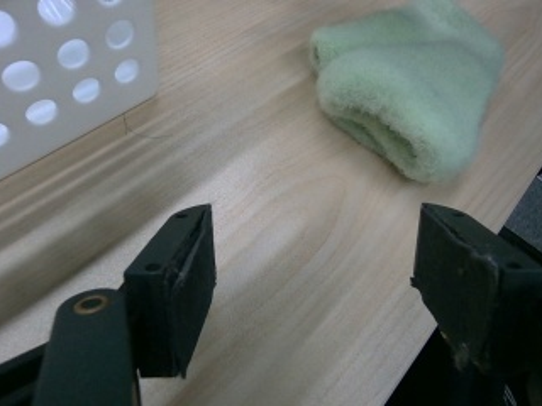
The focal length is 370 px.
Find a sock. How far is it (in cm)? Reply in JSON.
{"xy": [409, 80], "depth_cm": 14.5}
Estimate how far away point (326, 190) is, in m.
0.148
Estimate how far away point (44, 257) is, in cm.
11.4
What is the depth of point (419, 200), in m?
0.155
